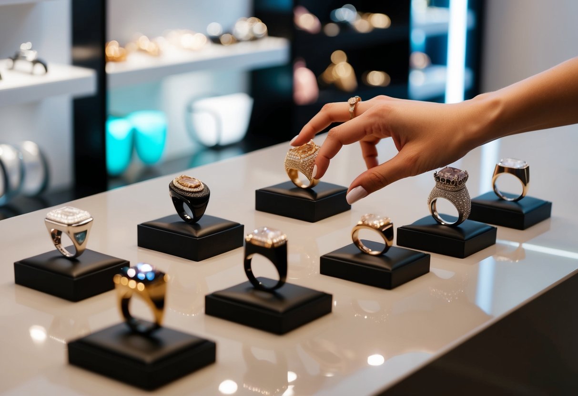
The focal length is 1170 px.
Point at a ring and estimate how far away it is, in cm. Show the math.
Pixel: (144, 290)
Endpoints: (137, 263), (147, 333)
Size in pixels = √((147 - 137)² + (333 - 263)²) = 71 px
True size ≈ 3.7 cm
Depth = focal length · true size / size in pixels = 1170 · 3.7 / 71 = 61.0 cm
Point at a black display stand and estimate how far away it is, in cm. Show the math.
Pixel: (141, 355)
Endpoints: (68, 352), (214, 356)
Size in pixels = √((214 - 68)² + (356 - 352)²) = 146 px
True size ≈ 7.6 cm
Depth = focal length · true size / size in pixels = 1170 · 7.6 / 146 = 60.9 cm
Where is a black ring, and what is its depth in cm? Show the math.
Pixel: (272, 257)
Endpoints: (250, 242), (283, 284)
Size in pixels = √((283 - 250)² + (284 - 242)²) = 53 px
True size ≈ 3.1 cm
Depth = focal length · true size / size in pixels = 1170 · 3.1 / 53 = 68.4 cm
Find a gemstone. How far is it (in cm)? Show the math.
Pixel: (68, 215)
Endpoints: (46, 215), (90, 216)
Size in pixels = √((90 - 46)² + (216 - 215)²) = 44 px
True size ≈ 2.7 cm
Depth = focal length · true size / size in pixels = 1170 · 2.7 / 44 = 71.8 cm
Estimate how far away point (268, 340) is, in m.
0.656
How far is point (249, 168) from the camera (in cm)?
104.3
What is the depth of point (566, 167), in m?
1.085
